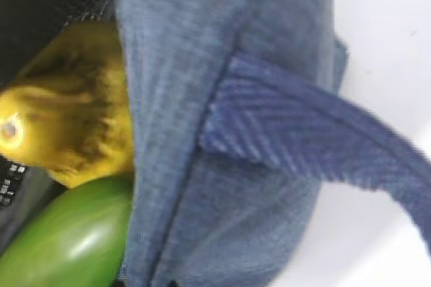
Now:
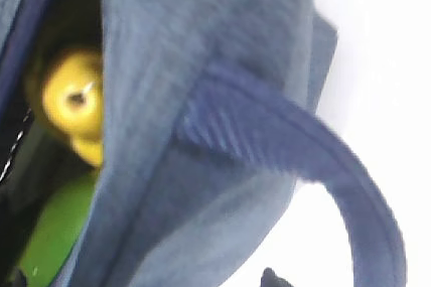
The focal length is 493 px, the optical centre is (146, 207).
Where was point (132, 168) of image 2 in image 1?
moved
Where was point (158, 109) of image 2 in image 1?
moved
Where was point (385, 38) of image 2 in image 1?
out of view
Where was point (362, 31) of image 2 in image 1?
out of view
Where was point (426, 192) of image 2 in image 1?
out of view
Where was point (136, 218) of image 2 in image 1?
moved
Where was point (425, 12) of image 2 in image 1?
out of view
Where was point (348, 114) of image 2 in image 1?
out of view
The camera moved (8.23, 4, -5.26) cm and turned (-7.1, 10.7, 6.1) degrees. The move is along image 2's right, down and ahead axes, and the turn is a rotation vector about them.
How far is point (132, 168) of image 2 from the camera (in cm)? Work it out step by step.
In image 1: it moved, so can't triangulate
Depth by eye ≈ 10.5 cm
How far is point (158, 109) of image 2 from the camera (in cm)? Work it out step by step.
In image 1: it moved, so can't triangulate
Depth by eye ≈ 10.3 cm
